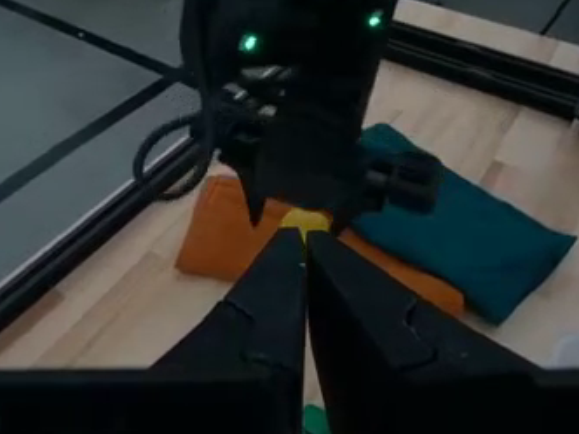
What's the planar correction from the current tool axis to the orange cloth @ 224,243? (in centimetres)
The gripper should go 3.6 centimetres left and 17.7 centimetres down.
